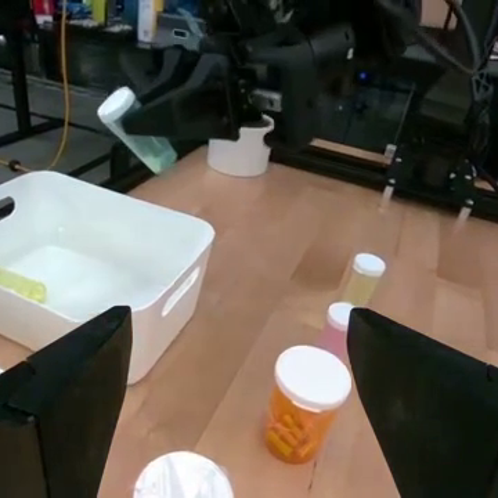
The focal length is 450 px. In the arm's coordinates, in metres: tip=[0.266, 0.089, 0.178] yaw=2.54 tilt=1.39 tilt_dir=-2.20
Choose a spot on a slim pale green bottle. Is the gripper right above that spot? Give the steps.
Slim pale green bottle: pixel (154, 151)
Spot straight below the gripper: below the picture
Gap right in the picture ~ -0.041 m
Gap up in the picture ~ 0.238 m
Picture right, in the arm's axes = (cos(yaw), sin(yaw)) = (cos(2.54), sin(2.54)) = (-0.824, 0.566)
Picture up, in the arm's axes = (-sin(yaw), cos(yaw)) = (-0.566, -0.824)
Move = gap right * picture right + gap up * picture up = -0.041 * (-0.824, 0.566) + 0.238 * (-0.566, -0.824) = (-0.101, -0.219) m
New position = tip + move = (0.266, 0.089) + (-0.101, -0.219) = (0.165, -0.130) m
Length of the move = sqrt((-0.101)**2 + (-0.219)**2) = 0.241 m
Lined up (within 0.02 m)? 0.241 >= 0.02, so no
